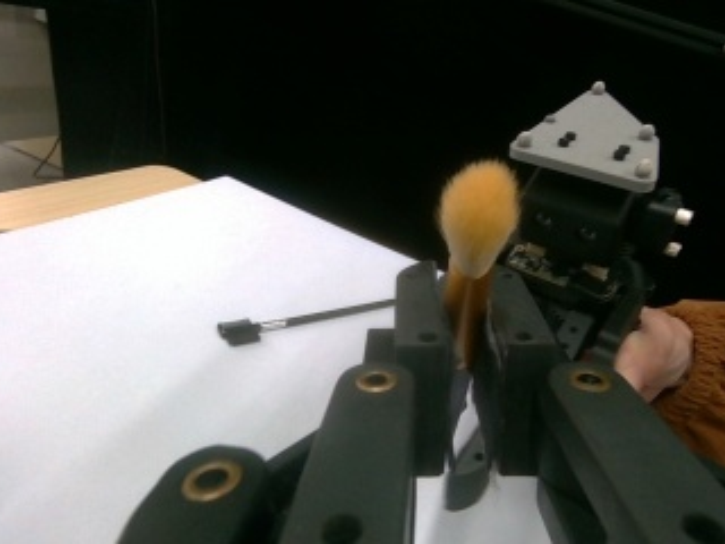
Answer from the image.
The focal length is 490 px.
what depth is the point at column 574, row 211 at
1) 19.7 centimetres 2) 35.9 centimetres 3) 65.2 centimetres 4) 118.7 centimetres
1
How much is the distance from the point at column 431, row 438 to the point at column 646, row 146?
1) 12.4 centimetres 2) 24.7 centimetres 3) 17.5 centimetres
3
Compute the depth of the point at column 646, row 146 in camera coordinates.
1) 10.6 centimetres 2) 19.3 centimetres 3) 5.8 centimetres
2
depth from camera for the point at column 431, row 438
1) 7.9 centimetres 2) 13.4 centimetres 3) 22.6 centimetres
1
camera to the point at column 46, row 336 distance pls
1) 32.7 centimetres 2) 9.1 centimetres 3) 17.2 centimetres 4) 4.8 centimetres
1
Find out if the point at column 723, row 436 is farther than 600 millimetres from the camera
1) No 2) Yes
1
